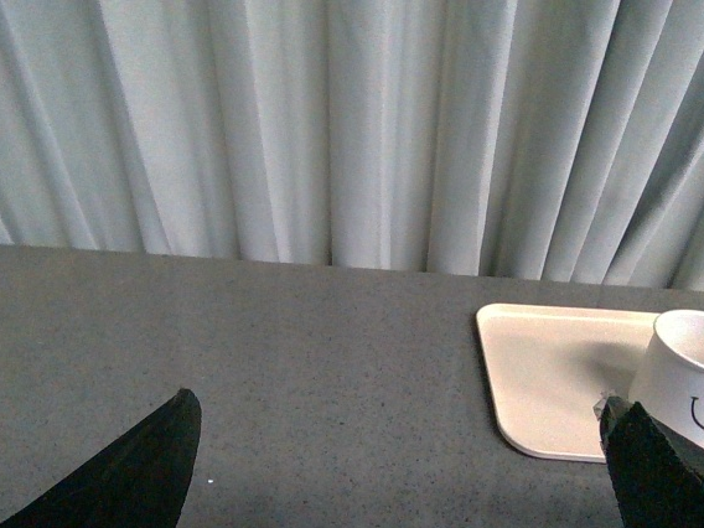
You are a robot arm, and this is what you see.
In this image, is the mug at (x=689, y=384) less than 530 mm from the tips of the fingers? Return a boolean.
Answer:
true
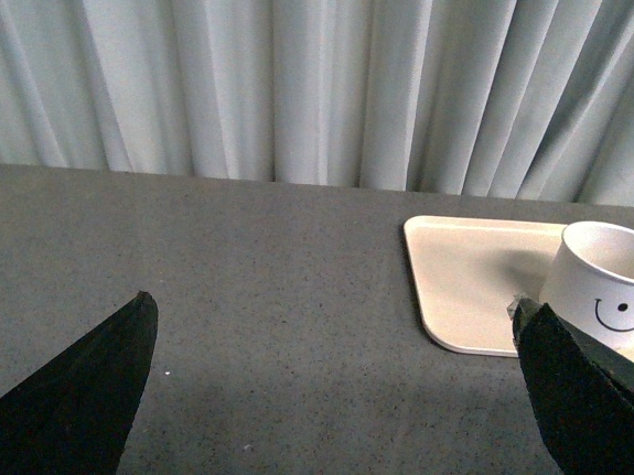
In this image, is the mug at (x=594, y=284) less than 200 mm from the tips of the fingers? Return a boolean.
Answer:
false
